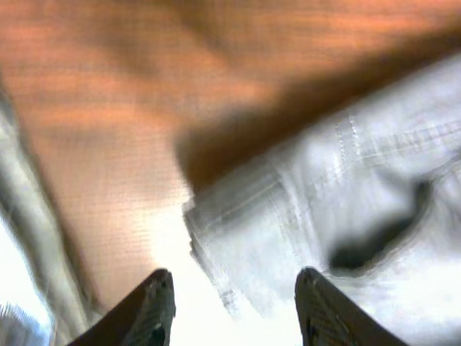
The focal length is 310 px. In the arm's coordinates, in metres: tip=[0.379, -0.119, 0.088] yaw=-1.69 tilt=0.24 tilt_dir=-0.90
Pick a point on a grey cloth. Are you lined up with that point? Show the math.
Grey cloth: at (420, 161)
Going straight down, the gripper lands at: (206, 183)
Error right in the image ~ 0.135 m
Error up in the image ~ 0.011 m
Image right, in the arm's axes = (cos(yaw), sin(yaw)) = (cos(-1.69), sin(-1.69)) = (-0.119, -0.993)
Image up, in the arm's axes = (-sin(yaw), cos(yaw)) = (0.993, -0.119)
Move = error right * image right + error up * image up = 0.135 * (-0.119, -0.993) + 0.011 * (0.993, -0.119) = (-0.005, -0.135) m
Target = tip + move = (0.379, -0.119) + (-0.005, -0.135) = (0.374, -0.254) m
Length of the move = sqrt((-0.005)**2 + (-0.135)**2) = 0.135 m
Lined up (within 0.02 m)? 0.135 >= 0.02, so no
